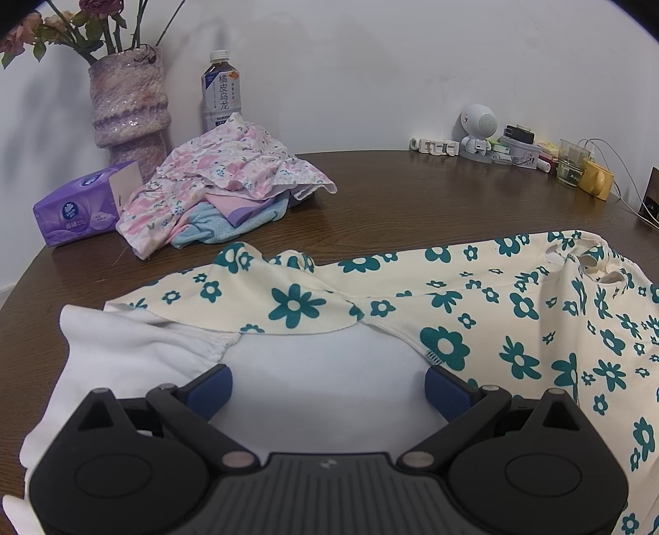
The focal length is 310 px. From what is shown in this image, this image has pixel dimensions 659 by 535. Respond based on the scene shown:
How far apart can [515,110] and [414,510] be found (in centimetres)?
88.6

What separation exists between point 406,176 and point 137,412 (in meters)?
0.456

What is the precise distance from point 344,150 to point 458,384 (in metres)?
0.567

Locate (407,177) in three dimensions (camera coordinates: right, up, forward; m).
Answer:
(0.118, 0.183, 0.431)

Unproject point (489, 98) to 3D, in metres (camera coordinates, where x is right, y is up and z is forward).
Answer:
(0.389, 0.483, 0.550)

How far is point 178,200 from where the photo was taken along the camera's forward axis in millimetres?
266

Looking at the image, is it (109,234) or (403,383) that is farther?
(109,234)

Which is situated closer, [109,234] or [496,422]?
[496,422]

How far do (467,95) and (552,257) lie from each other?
0.525m

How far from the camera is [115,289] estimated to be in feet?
0.711

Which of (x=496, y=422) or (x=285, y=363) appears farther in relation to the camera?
(x=285, y=363)

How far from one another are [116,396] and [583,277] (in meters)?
0.391

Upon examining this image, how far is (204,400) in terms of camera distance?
0.367ft

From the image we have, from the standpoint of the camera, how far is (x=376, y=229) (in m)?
0.291

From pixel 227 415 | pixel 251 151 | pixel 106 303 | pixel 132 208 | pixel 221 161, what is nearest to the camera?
pixel 227 415

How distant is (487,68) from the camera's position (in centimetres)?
49.9

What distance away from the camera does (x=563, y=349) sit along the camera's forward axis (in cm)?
15.8

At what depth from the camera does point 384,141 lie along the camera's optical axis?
57.9cm

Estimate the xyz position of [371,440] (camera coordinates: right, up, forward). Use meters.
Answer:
(0.019, -0.066, 0.129)

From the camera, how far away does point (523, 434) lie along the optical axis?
0.061 meters

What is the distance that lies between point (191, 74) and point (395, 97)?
0.398 metres

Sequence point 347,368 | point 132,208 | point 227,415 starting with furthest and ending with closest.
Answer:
point 132,208, point 347,368, point 227,415

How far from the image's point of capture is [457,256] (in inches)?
9.49
